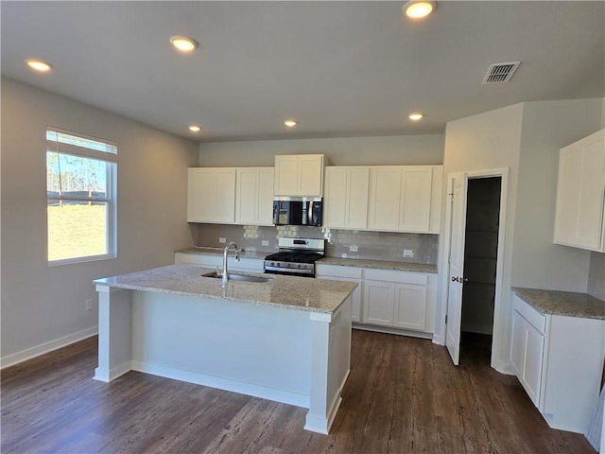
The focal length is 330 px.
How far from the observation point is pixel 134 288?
8.91ft

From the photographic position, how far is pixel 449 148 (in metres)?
3.99

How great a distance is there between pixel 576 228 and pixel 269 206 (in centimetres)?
365

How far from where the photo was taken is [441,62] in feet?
7.86

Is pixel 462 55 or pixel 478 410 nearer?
pixel 462 55

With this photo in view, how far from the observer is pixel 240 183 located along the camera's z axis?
206 inches

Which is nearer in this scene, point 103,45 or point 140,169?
point 103,45

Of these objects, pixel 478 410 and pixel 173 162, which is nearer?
pixel 478 410

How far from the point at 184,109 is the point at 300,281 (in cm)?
234

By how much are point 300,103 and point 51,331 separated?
11.6 feet

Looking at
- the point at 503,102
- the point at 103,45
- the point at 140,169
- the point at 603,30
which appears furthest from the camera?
the point at 140,169

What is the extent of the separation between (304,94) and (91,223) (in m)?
2.90

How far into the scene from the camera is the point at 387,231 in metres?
4.57

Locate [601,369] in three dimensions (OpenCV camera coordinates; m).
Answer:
(2.16, 1.03, 2.39)

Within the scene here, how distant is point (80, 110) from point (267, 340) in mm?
3230

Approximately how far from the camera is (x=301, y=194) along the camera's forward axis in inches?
188

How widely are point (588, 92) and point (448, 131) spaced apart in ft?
4.36

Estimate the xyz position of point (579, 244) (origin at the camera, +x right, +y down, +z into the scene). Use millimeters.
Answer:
(2239, 141, 2670)

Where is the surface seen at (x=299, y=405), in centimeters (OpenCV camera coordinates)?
(-3, 142, 264)

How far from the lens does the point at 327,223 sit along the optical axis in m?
4.77

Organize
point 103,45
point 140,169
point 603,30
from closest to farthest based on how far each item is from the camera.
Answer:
point 603,30, point 103,45, point 140,169

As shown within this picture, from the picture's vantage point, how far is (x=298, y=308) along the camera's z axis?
2.27m

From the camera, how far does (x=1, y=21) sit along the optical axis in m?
2.03
